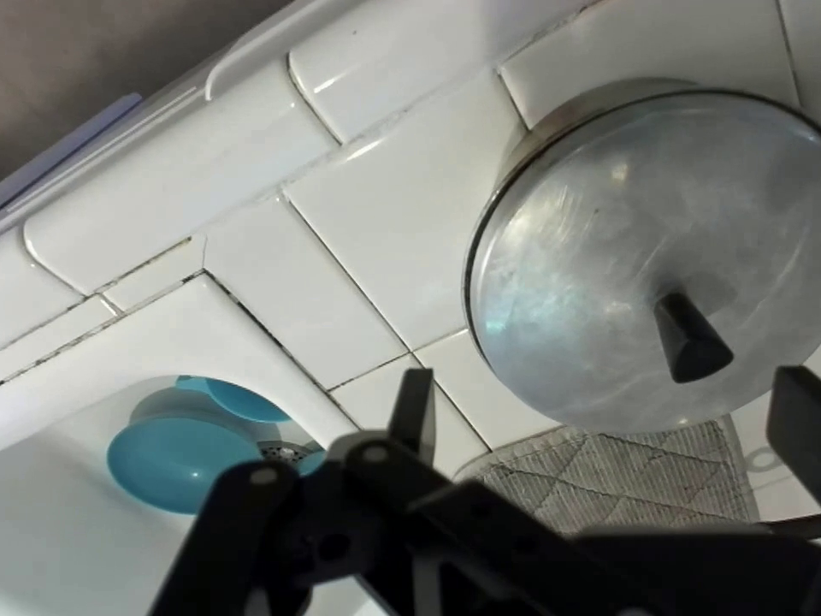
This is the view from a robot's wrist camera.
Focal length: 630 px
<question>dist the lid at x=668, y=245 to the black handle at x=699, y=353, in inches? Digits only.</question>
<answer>1.6</answer>
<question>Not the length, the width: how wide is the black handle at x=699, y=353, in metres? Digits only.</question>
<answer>0.019</answer>
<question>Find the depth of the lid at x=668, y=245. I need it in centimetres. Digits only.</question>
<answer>22.9</answer>
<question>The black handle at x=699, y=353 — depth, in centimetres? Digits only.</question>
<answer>21.5</answer>
